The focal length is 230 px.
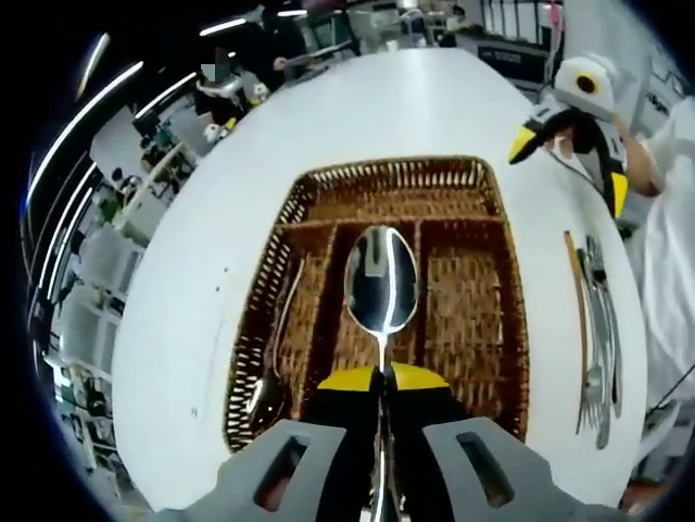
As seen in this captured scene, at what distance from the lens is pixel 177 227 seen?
0.454 metres

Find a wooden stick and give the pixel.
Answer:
(581,302)

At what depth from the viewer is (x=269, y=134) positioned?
0.547 m

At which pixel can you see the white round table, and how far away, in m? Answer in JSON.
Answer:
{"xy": [217, 218], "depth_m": 0.394}

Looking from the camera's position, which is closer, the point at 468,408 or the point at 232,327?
the point at 468,408

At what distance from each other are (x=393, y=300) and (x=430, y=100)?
521 millimetres

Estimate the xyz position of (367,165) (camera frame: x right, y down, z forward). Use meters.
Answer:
(-0.006, -0.129, 0.271)

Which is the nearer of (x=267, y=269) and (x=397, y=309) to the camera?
(x=397, y=309)

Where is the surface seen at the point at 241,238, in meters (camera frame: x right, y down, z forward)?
(-0.216, -0.048, 0.333)

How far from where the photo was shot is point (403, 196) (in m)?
0.281

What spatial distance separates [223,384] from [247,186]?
384mm

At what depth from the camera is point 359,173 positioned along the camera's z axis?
0.924 feet

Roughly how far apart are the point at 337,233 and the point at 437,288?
0.368 feet

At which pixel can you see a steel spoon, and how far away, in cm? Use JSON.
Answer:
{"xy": [380, 281], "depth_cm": 13.4}

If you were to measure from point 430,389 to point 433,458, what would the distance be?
0.120 feet

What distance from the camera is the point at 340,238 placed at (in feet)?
0.760

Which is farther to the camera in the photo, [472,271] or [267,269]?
[267,269]

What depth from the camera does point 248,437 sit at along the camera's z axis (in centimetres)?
15.9

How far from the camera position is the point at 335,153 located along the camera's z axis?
0.380 meters

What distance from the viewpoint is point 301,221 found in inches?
11.53

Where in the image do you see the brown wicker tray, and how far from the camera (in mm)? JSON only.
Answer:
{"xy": [391, 174], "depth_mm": 276}
